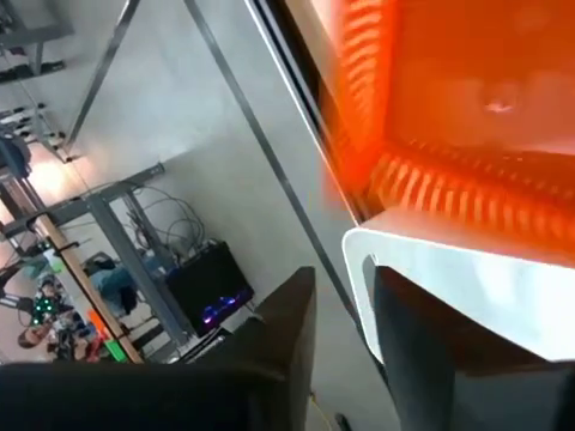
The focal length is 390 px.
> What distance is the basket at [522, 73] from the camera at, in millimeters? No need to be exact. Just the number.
217
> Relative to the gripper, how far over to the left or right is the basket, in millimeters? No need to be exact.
107 to the right
